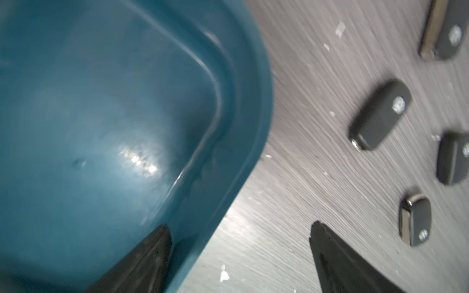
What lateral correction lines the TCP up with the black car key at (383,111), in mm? 134 mm right
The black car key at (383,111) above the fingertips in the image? yes
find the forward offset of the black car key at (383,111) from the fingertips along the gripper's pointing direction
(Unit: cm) 8.4 cm
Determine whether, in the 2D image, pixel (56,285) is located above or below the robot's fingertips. below
